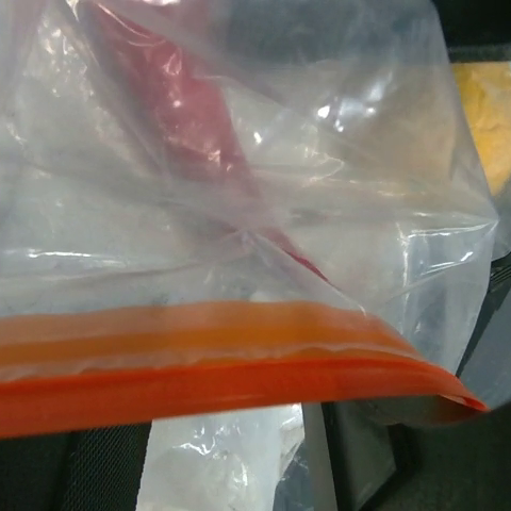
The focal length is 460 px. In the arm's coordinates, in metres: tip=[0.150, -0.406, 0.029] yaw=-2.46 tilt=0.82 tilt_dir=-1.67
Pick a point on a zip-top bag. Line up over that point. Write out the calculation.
Zip-top bag: pixel (308, 160)
Going straight down, the gripper lands at: (202, 302)
Error right in the picture ≈ 0.032 m
Error up in the picture ≈ 0.049 m
Picture right, in the arm's axes = (cos(yaw), sin(yaw)) = (cos(-2.46), sin(-2.46)) = (-0.777, -0.630)
Picture up, in the arm's axes = (-sin(yaw), cos(yaw)) = (0.630, -0.777)
Move = error right × picture right + error up × picture up = 0.032 × (-0.777, -0.630) + 0.049 × (0.630, -0.777) = (0.006, -0.058) m
Goal = tip + move = (0.150, -0.406) + (0.006, -0.058) = (0.156, -0.464) m
Distance to move = √(0.006² + (-0.058)²) = 0.058 m
Lined up already (within 0.02 m)? 0.058 ≥ 0.02, so no
